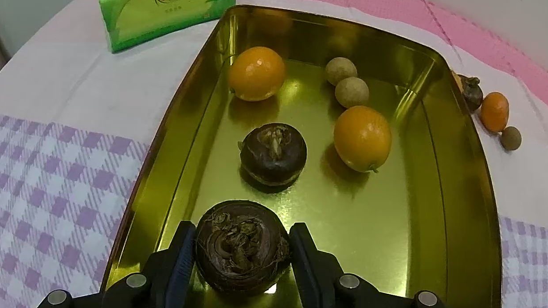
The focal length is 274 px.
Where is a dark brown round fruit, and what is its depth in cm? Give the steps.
Location: (241, 248)
Edge pixels: (195, 249), (290, 249)
Size in the image = 290 - 195 = 95 px
True size: about 3.7 cm
Distance = focal length * true size / size in the image = 274 * 3.7 / 95 = 10.7 cm
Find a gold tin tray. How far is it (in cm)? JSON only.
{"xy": [170, 141], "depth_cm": 12.9}
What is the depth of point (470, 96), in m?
0.184
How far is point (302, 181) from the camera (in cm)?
15.8
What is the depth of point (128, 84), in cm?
20.2
